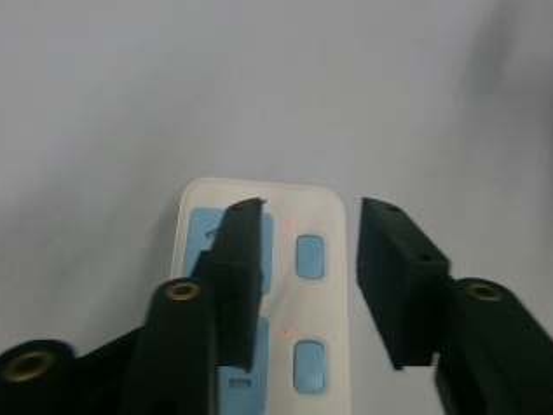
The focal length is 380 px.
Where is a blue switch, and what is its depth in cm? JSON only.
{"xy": [309, 358], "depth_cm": 14.3}
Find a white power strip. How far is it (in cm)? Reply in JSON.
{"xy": [297, 382], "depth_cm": 14.0}
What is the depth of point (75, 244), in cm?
17.9
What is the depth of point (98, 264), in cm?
17.7
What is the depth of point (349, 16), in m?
0.251
